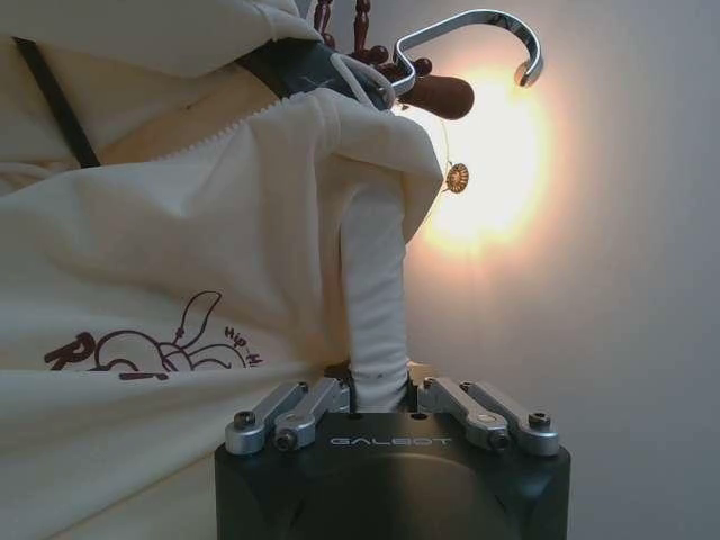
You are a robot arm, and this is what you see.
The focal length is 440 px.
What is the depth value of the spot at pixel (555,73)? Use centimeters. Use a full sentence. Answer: The spot at pixel (555,73) lies at roughly 93.8cm from the camera.
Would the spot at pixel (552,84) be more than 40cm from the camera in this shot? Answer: Yes.
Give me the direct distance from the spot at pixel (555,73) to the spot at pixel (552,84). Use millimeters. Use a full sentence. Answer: The estimated distance from the spot at pixel (552,84) to the spot at pixel (555,73) is 24mm.
